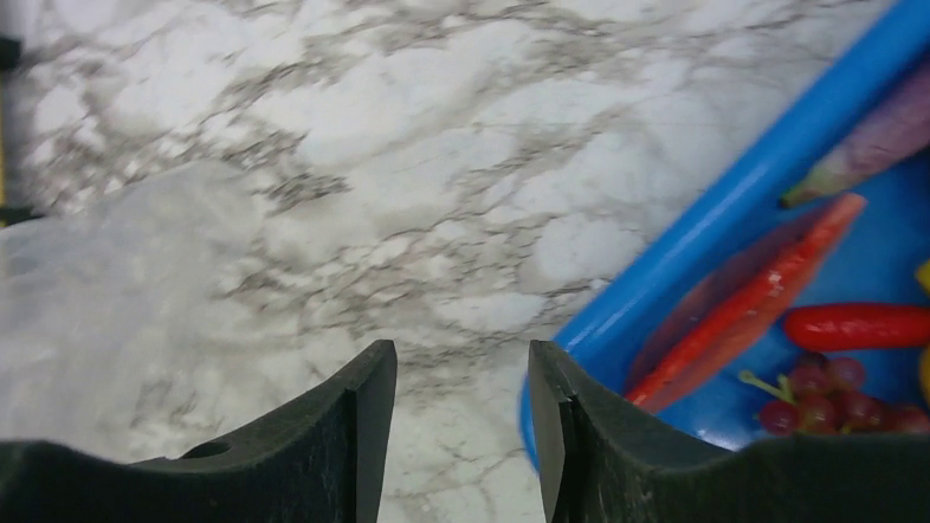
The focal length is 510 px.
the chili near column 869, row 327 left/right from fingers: 20.8 cm to the right
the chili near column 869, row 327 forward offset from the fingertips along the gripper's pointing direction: 7.0 cm
